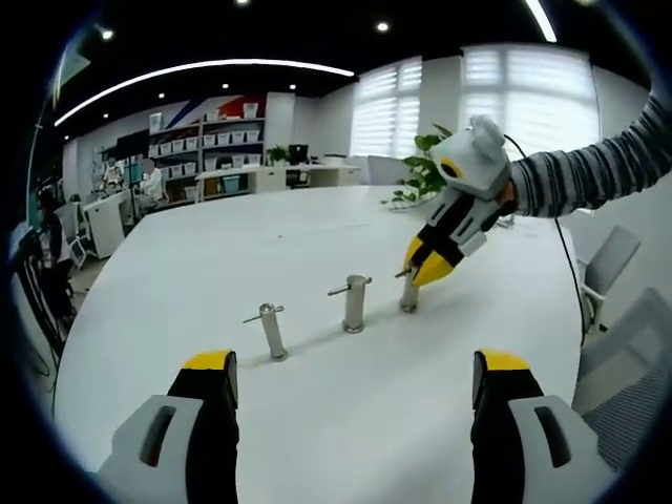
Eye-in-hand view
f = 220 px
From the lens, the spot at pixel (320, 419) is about 14.4 centimetres away.
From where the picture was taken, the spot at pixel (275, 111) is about 423.1 centimetres away.
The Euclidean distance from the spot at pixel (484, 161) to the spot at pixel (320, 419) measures 27.3 centimetres.
